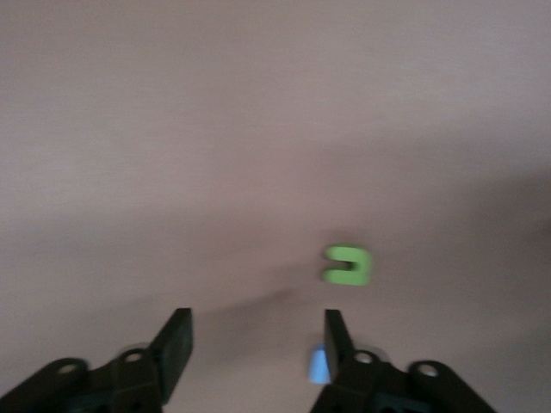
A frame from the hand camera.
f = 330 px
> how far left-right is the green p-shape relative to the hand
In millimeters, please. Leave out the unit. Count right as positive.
57
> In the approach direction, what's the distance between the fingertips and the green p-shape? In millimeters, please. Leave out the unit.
37
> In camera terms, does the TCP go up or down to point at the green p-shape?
up
